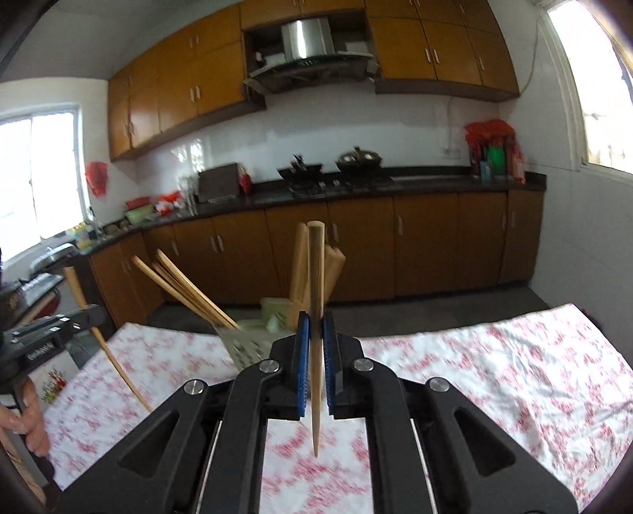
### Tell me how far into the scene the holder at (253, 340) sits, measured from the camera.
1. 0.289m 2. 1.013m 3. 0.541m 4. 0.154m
1

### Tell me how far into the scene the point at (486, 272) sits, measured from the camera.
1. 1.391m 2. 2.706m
1

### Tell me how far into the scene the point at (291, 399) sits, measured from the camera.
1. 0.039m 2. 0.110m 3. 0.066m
3

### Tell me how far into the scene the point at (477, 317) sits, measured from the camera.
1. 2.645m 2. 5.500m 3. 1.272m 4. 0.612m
3

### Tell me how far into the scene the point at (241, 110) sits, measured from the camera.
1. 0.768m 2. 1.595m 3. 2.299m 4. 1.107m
2

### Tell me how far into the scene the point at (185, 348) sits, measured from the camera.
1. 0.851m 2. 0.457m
2

